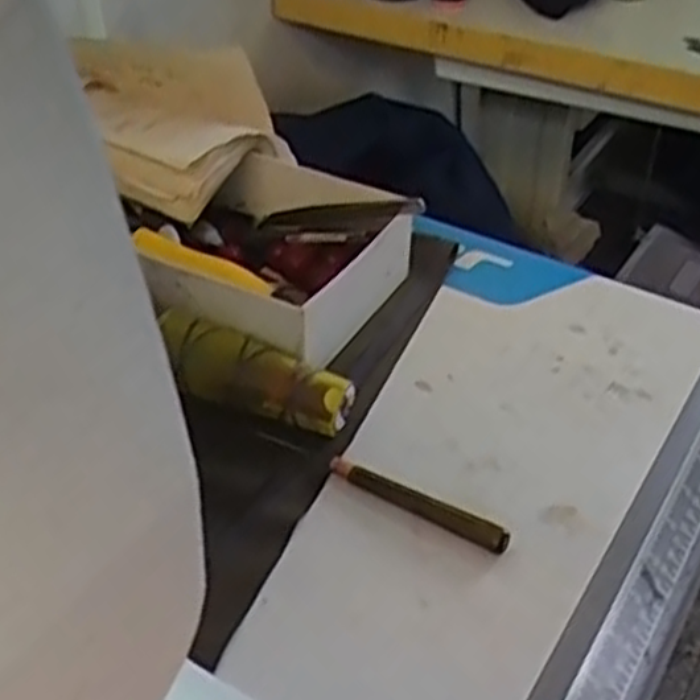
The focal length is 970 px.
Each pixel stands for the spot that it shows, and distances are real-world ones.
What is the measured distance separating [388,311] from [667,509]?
20.4 centimetres

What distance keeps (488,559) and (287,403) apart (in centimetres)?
12.9

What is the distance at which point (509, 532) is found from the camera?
46.2 centimetres

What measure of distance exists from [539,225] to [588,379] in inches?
33.53

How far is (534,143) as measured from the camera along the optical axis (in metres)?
1.310

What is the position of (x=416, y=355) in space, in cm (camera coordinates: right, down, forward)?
(3.9, 0.3, 57.3)

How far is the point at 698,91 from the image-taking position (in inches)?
35.72

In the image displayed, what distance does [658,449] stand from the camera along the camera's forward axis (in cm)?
51.9

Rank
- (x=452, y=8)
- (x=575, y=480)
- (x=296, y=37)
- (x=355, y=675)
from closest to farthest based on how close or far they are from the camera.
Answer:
(x=355, y=675)
(x=575, y=480)
(x=452, y=8)
(x=296, y=37)

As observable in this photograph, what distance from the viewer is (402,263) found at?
1.998ft

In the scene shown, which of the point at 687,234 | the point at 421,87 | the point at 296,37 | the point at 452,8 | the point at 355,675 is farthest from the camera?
the point at 687,234

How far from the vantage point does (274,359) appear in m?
0.512

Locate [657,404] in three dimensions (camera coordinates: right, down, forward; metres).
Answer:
(0.171, 0.030, 0.544)

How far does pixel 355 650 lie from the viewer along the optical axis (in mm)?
427

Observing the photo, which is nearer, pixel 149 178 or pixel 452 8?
pixel 149 178

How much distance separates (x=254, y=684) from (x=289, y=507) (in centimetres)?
9.0

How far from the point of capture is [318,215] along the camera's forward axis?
0.616 metres

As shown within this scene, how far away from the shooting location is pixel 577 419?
0.534 m

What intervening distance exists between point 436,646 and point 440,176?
2.697ft

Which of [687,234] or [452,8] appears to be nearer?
[452,8]

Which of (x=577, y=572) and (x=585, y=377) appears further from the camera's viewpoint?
(x=585, y=377)

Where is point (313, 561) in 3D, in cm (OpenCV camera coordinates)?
(-1.7, 9.7, 45.0)

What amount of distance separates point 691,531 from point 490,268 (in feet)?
0.732
